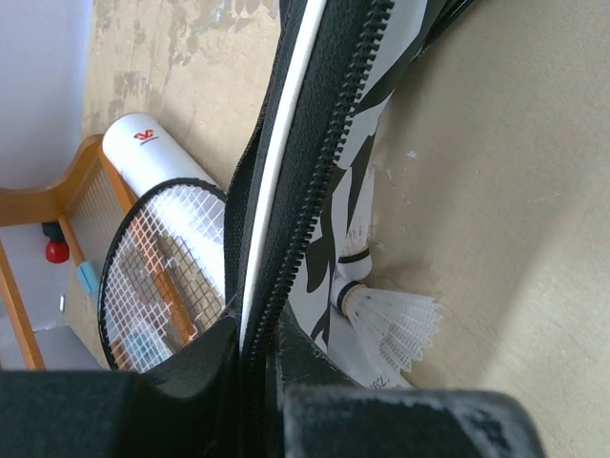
Input: Can you tell how much farther the camera is from the spot at (x=22, y=242) than from the spot at (x=249, y=258)?
A: 333 mm
B: 514 mm
C: 216 mm
D: 791 mm
Output: B: 514 mm
Input: Compare the spot at (x=403, y=130) with the spot at (x=9, y=38): which one is closer to the camera?
A: the spot at (x=403, y=130)
B: the spot at (x=9, y=38)
Output: A: the spot at (x=403, y=130)
Input: What's the range from the camera to the spot at (x=494, y=334)?
A: 576 mm
B: 1214 mm
C: 2559 mm
D: 274 mm
Output: D: 274 mm
Input: Report the depth value at the spot at (x=116, y=178).
A: 771 mm
B: 481 mm
C: 300 mm
D: 1238 mm
Output: B: 481 mm
Input: distance camera the spot at (x=294, y=352)
A: 94 mm
B: 50 mm
Output: A: 94 mm
